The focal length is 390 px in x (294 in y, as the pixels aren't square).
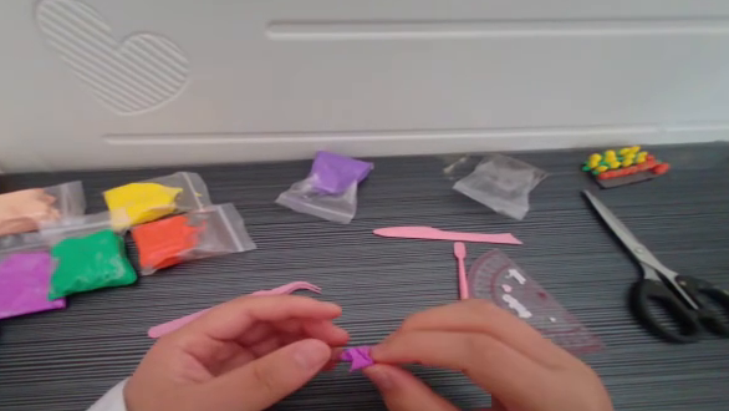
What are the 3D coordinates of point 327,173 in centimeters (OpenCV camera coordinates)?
(-3.2, -3.3, 32.1)

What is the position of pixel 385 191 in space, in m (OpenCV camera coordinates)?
(0.014, -0.014, 0.337)

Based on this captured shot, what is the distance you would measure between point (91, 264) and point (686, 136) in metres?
0.511

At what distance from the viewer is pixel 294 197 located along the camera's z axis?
310mm

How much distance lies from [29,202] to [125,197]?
0.069 metres

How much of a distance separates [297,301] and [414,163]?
245 mm

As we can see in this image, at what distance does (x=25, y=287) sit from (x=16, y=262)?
30 millimetres

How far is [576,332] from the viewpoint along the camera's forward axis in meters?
0.268

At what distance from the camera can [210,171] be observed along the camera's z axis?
320 millimetres

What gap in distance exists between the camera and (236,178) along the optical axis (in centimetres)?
31.8

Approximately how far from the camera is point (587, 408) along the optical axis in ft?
0.419

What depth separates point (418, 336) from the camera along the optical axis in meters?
0.138

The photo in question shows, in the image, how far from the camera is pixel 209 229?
0.908 ft

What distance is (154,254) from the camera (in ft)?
0.815

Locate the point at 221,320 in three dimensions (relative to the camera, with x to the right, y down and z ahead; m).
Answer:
(-0.057, 0.061, 0.144)

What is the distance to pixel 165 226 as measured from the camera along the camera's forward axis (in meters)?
0.269

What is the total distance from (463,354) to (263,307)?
75 mm

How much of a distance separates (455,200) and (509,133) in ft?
0.317
